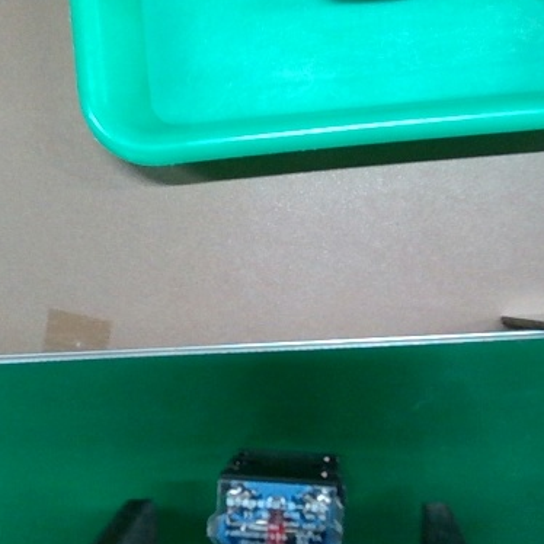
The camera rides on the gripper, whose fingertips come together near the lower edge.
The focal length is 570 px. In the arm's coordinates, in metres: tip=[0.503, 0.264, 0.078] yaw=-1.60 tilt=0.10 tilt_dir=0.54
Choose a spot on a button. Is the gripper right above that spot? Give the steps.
Button: at (275, 530)
Where the gripper would land: (292, 526)
Gap right in the picture ≈ -0.001 m
Gap up in the picture ≈ 0.009 m
Picture right, in the arm's axes = (cos(yaw), sin(yaw)) = (cos(-1.60), sin(-1.60)) = (-0.029, -1.000)
Picture up, in the arm's axes = (-sin(yaw), cos(yaw)) = (1.000, -0.029)
Move = gap right · picture right + gap up · picture up = -0.001 · (-0.029, -1.000) + 0.009 · (1.000, -0.029) = (0.009, 0.001) m
Target = tip + move = (0.503, 0.264) + (0.009, 0.001) = (0.512, 0.265) m
Length of the move = √(0.009² + 0.001²) = 0.009 m
Lined up (within 0.02 m)? 0.009 < 0.02, so yes
